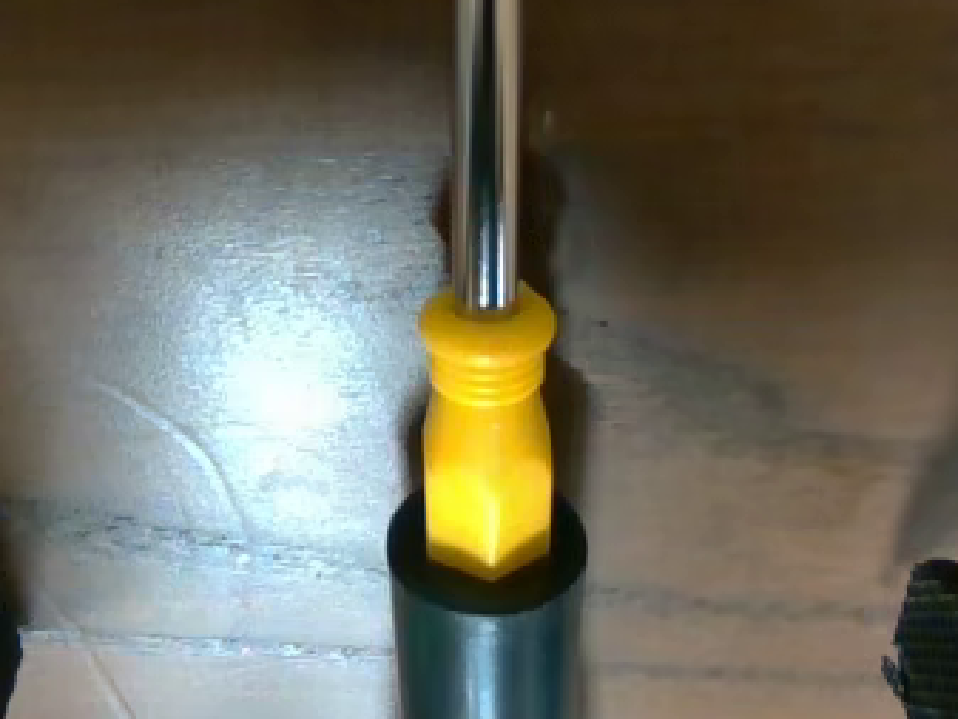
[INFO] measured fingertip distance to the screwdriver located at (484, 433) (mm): 34
